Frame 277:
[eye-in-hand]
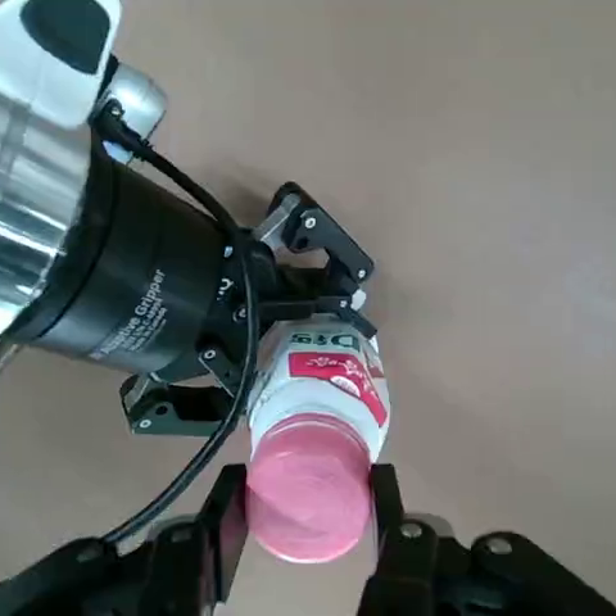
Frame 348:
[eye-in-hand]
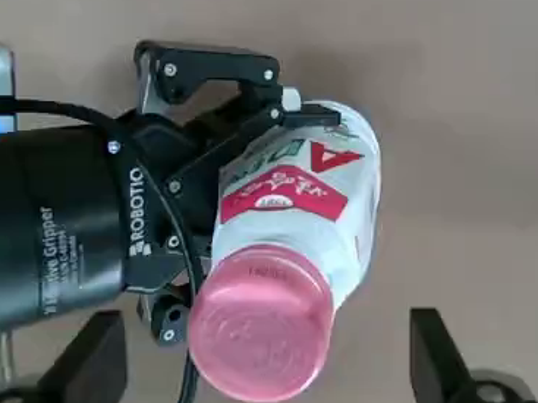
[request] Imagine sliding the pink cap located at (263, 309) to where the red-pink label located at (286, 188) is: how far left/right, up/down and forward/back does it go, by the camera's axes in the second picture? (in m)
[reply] Right: 0.005 m, then up: 0.029 m, then forward: 0.048 m
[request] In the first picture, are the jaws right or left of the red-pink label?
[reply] Left
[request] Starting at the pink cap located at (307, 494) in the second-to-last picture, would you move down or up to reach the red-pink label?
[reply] Up
